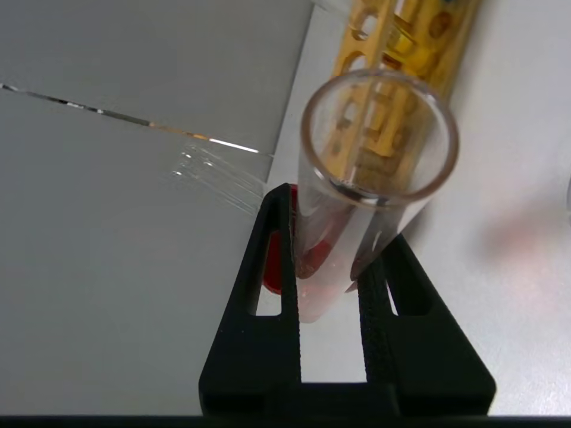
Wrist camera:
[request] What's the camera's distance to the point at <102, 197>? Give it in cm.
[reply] 38.8 cm
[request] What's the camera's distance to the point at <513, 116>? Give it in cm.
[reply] 25.0 cm
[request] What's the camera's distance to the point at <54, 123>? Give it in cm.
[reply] 34.9 cm
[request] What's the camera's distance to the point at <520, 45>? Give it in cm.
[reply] 25.2 cm
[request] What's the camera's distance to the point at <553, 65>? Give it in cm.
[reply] 23.4 cm
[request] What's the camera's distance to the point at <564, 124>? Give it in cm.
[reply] 22.6 cm
